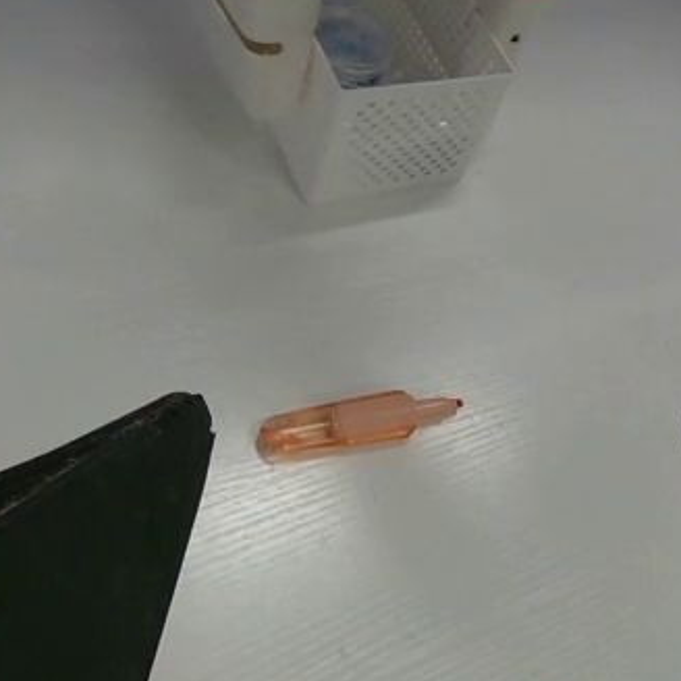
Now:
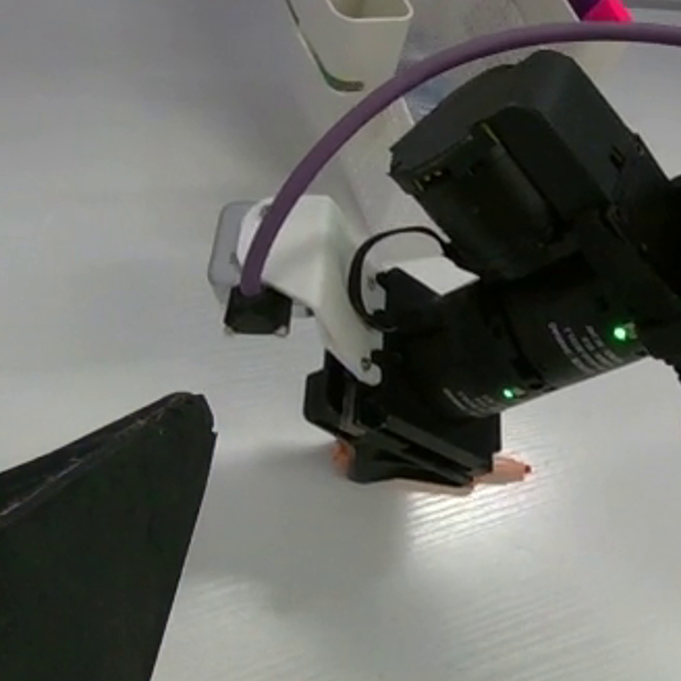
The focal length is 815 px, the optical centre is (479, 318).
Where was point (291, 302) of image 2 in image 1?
moved
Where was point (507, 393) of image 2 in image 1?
moved
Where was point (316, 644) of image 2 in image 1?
[274, 627]
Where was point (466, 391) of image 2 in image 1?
moved
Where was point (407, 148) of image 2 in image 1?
moved
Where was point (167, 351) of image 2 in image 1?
[97, 340]
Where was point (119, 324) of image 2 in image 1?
[43, 315]
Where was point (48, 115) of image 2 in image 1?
out of view
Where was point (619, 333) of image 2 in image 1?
moved
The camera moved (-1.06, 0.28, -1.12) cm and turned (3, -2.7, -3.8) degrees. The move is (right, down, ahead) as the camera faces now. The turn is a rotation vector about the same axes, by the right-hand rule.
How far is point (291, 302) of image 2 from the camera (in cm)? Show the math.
Same point in image 1: it moved, so can't triangulate
Estimated depth ≈ 30.0 cm
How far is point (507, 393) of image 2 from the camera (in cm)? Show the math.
Same point in image 1: it moved, so can't triangulate
Estimated depth ≈ 32.4 cm
